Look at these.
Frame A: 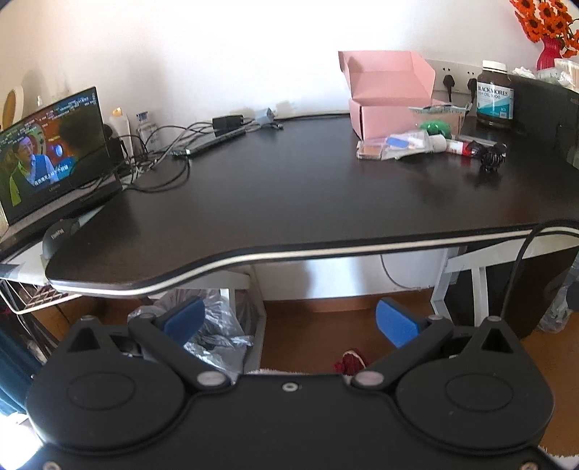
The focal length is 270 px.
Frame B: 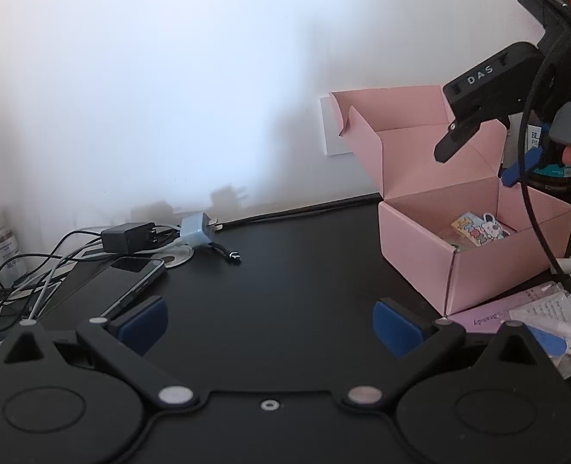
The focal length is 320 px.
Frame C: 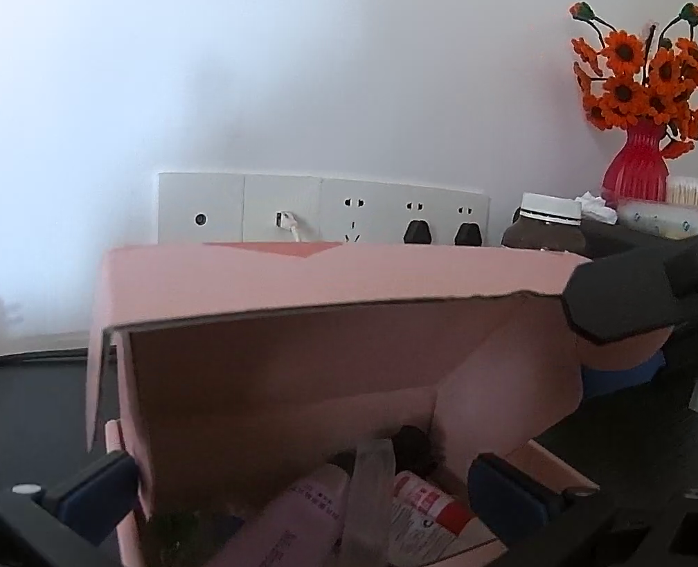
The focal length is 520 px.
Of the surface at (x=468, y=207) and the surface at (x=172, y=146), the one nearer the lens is the surface at (x=172, y=146).
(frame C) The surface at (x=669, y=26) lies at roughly 55.9 centimeters from the camera.
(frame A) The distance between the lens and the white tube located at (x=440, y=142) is 31.3 centimeters.
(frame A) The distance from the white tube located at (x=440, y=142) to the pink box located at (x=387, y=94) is 20.5 centimeters.
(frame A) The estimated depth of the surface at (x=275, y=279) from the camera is 100.7 centimeters.
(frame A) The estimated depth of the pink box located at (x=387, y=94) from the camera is 45.2 centimeters.
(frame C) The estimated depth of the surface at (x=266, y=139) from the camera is 50.0 centimeters.
